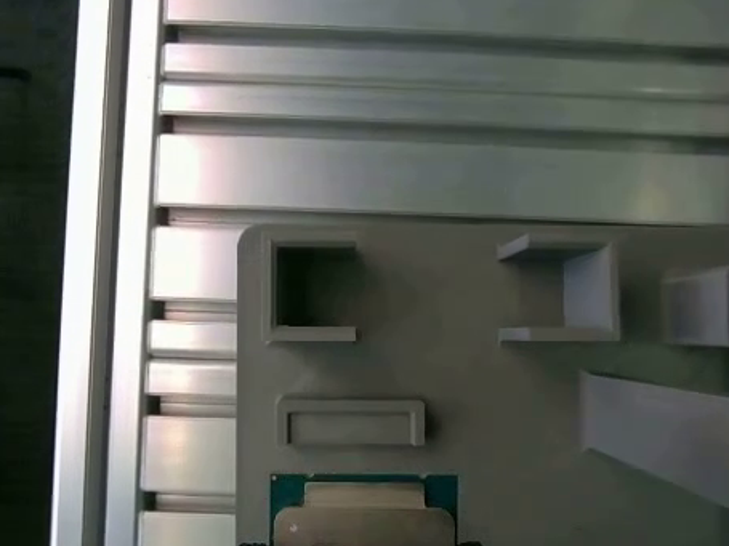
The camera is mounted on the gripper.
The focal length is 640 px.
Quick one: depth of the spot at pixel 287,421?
9.6 inches.
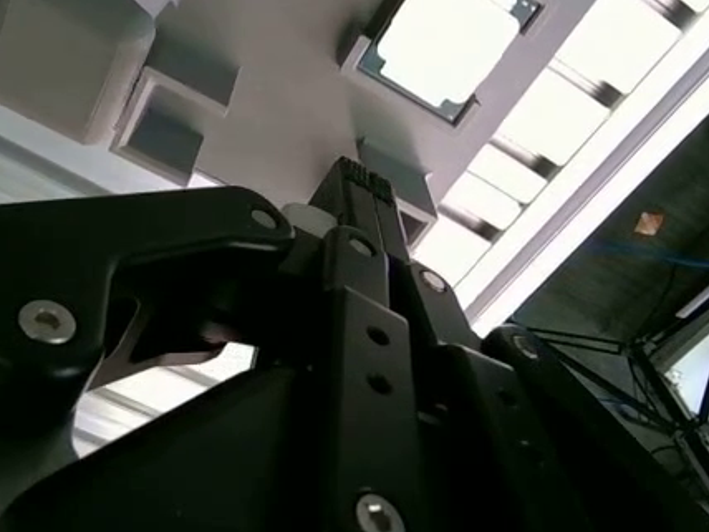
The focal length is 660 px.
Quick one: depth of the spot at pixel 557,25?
10.4 inches.
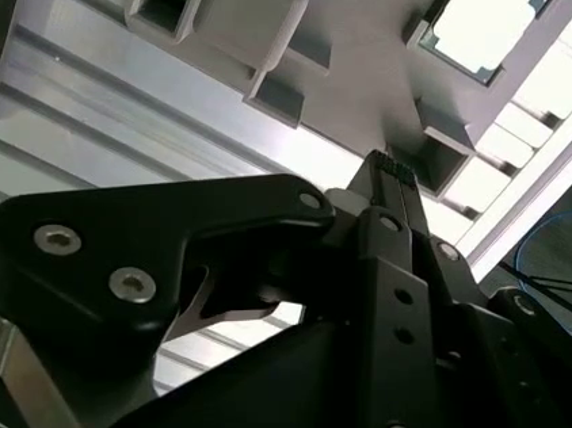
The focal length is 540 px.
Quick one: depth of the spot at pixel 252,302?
4.7 inches.
